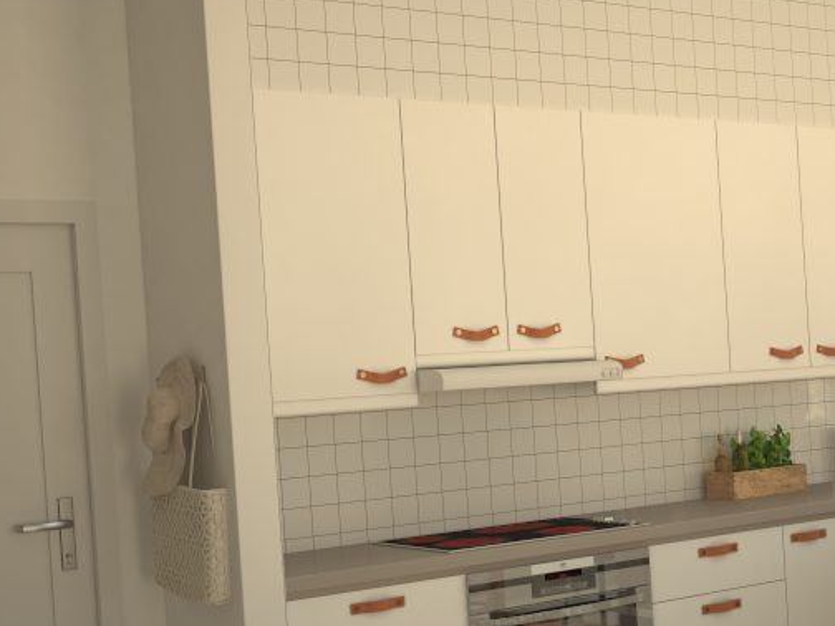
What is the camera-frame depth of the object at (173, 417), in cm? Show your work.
Edges: (182, 355), (153, 496)
Real span parallel to the image plane: about 40.5 cm
Span in the image = sqrt((182 - 153)^2 + (496 - 355)^2) = 144 px
Focal length: about 1470 px
Distance from the camera = focal length * real span / span in the image = 1470 * 40.5 / 144 = 413.4 cm
